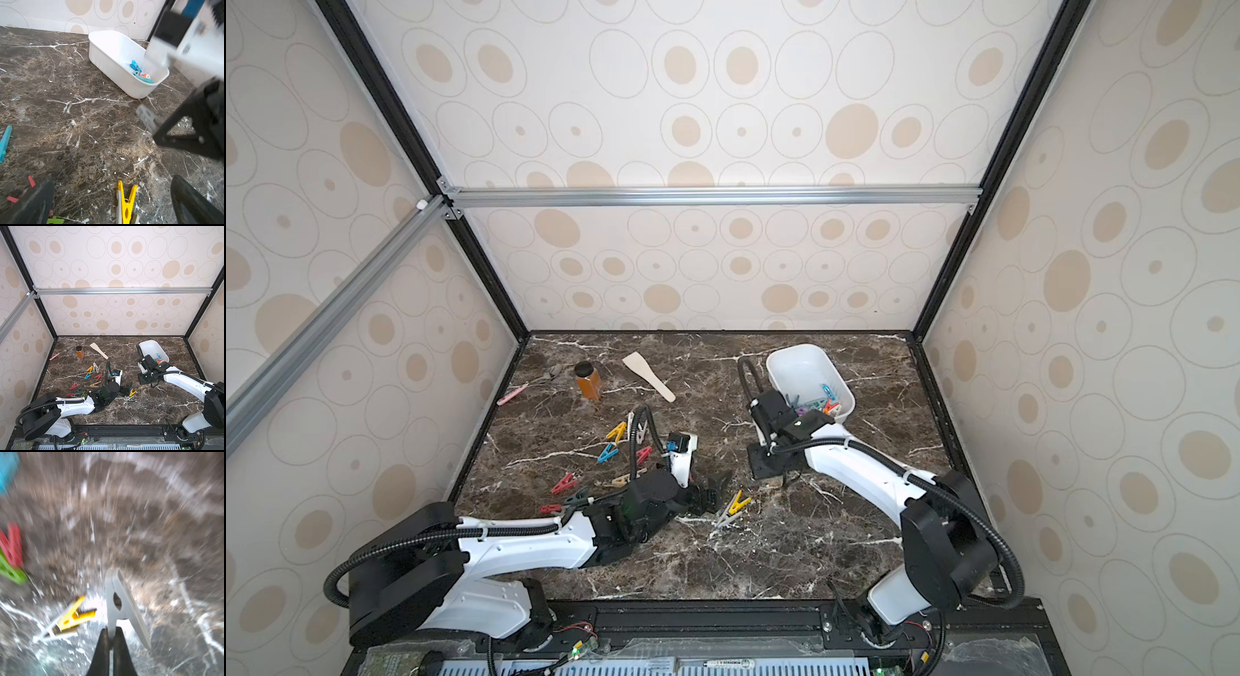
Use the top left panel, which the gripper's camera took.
Input: What vertical correction in the tool frame aligns the tool tip with the yellow clothespin at (125, 202)?
Output: The yellow clothespin at (125, 202) is 12.5 centimeters down.
Input: Is the yellow clothespin at (125, 202) beyond where the jaws end up after a 3.8 centimeters advance along their pointing direction?
Output: Yes.
Input: If you want to line up with the yellow clothespin at (125, 202), is it a left or a right move?
Output: I'd say right.
